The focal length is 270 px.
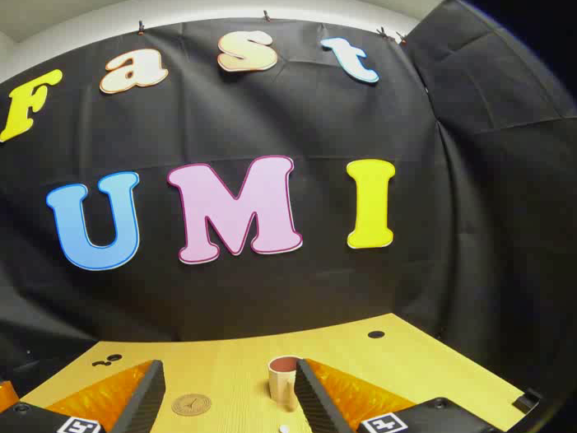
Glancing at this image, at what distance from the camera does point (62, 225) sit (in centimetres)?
56.5

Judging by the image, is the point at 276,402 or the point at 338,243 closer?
the point at 276,402

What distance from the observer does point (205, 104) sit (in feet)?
2.23

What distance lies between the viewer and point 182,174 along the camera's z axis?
667 millimetres

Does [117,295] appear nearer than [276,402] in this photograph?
No

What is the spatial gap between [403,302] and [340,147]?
0.65 m

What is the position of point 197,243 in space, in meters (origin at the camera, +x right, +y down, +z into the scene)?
(-0.248, 0.081, 0.690)

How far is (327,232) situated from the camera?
789 millimetres

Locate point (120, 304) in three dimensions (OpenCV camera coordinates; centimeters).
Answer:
(-52.1, 30.9, 67.0)

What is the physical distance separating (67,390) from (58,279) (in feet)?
1.36

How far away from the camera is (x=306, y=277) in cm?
78.7

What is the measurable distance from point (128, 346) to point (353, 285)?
811 mm

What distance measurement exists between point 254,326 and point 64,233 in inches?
27.06

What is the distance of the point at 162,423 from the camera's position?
32.2 cm

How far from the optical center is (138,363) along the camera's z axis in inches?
22.76

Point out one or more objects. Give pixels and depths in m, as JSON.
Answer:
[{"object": "cup", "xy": [282, 379], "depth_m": 0.419}]

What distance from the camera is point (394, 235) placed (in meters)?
0.85
